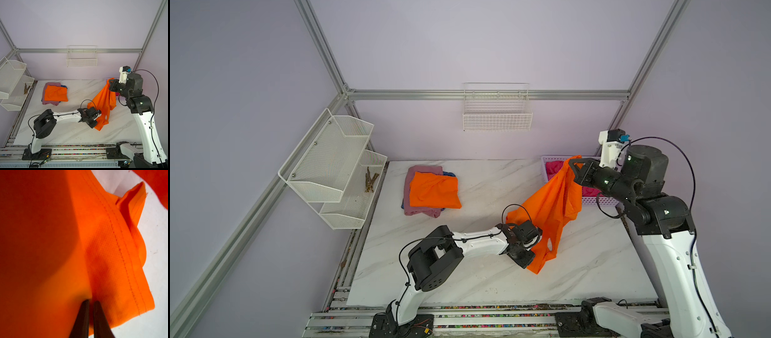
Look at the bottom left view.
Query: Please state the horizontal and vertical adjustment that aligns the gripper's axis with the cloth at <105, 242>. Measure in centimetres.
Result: right 1.2 / up 5.6
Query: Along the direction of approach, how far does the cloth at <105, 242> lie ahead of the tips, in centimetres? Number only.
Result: 2.0
